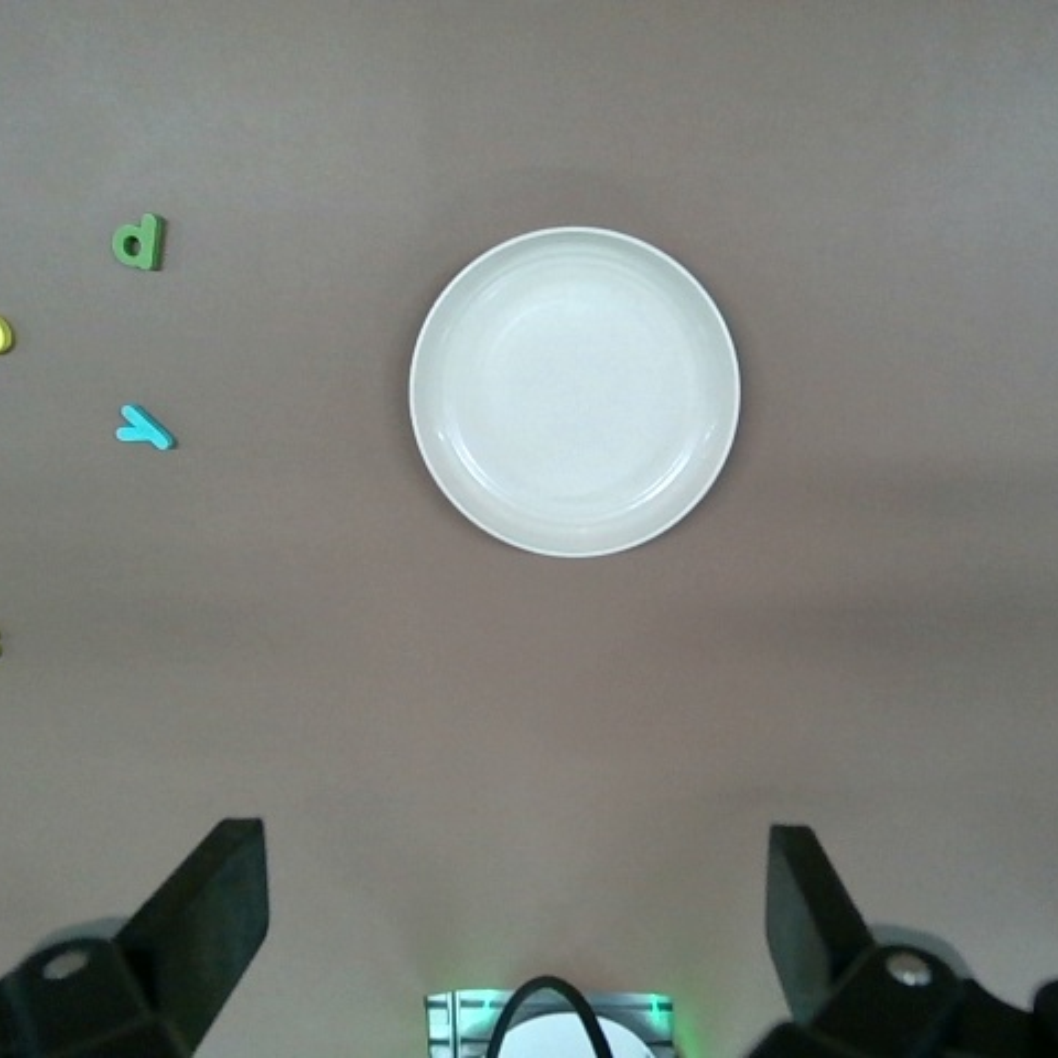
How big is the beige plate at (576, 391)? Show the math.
Actual size ~ 19.9 cm
Edges: (408, 392), (739, 392)
Size in the image = 739 - 408 = 331 px
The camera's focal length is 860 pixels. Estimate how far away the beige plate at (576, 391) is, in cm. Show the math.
Distance = focal length * actual size / size in the image = 860 * 19.9 / 331 = 51.7 cm
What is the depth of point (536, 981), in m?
0.654
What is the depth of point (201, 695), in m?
0.598
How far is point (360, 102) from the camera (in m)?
0.489
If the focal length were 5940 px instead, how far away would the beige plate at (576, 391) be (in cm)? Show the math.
Distance = focal length * actual size / size in the image = 5940 * 19.9 / 331 = 357.1 cm
